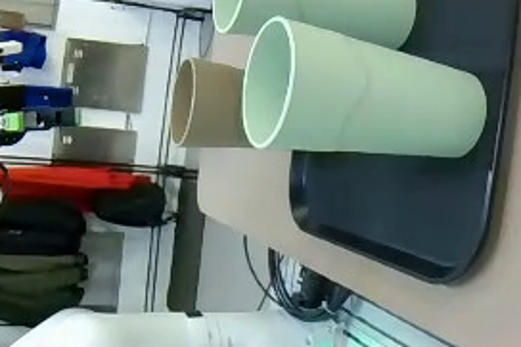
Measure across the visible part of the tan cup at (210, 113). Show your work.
Physical size ≈ 7.9 cm
Opposite edges: (210, 62), (210, 146)
Size in the image = 146 − 62 = 84 px
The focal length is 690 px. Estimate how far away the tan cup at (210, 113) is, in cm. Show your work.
Depth = focal length × physical size ÷ size in the image = 690 × 7.9 ÷ 84 = 64.9 cm
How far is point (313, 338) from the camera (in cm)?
100.3
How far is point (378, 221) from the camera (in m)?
0.618
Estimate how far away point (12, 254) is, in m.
3.838
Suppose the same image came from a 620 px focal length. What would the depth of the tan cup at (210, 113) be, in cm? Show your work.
Depth = focal length × physical size ÷ size in the image = 620 × 7.9 ÷ 84 = 58.3 cm
